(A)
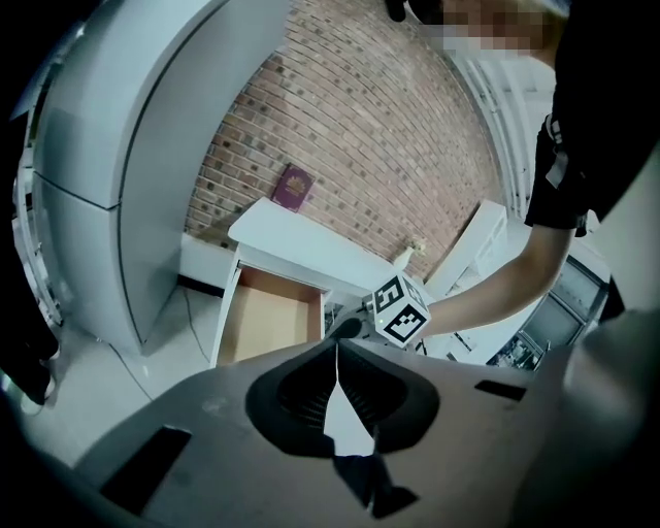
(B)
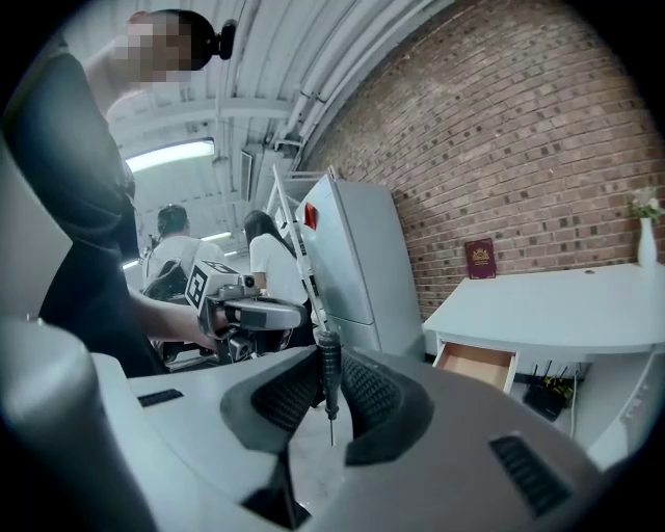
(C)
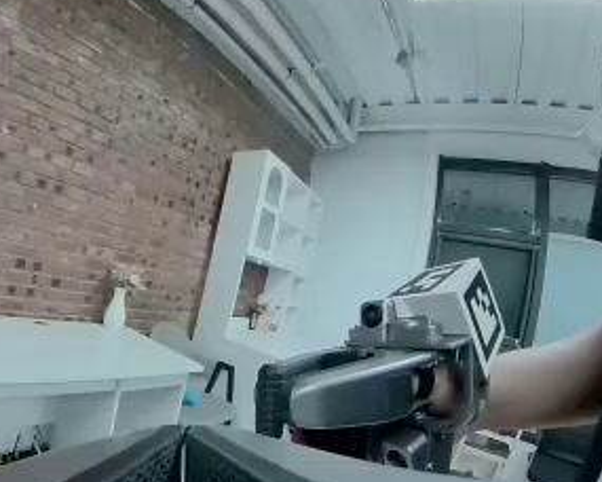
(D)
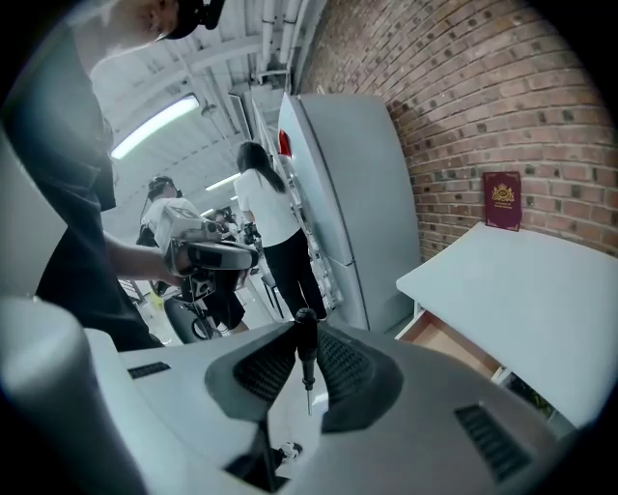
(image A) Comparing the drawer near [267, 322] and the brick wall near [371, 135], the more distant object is the brick wall.
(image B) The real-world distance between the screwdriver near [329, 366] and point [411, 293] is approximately one hundred nine centimetres.
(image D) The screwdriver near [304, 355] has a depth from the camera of ten centimetres.
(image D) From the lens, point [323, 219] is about seventy-two centimetres away.
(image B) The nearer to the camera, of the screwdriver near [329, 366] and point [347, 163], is the screwdriver near [329, 366].
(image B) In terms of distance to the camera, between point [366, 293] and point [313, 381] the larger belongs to point [366, 293].
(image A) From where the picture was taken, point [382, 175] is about eighty-nine centimetres away.
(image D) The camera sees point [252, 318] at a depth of one hundred fifty-nine centimetres.
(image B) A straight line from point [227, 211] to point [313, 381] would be three hundred fifty-seven centimetres long.
